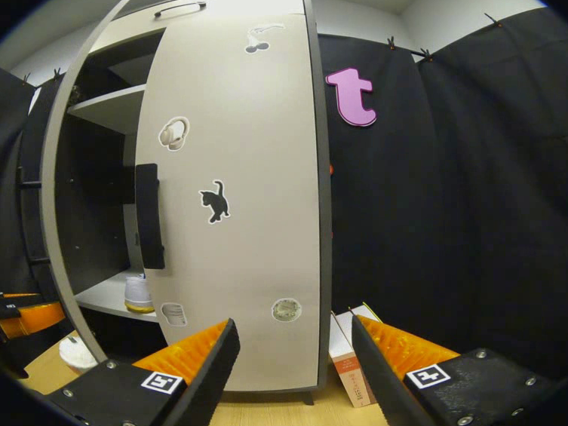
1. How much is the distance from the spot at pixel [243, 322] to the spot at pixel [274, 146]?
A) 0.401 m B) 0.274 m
B
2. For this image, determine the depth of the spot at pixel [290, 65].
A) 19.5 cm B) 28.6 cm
B
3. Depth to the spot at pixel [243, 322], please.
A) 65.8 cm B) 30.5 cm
B
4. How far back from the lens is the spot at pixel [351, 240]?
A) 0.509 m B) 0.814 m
B
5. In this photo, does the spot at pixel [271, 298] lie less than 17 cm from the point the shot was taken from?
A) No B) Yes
A
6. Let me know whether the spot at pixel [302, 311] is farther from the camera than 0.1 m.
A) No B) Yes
B
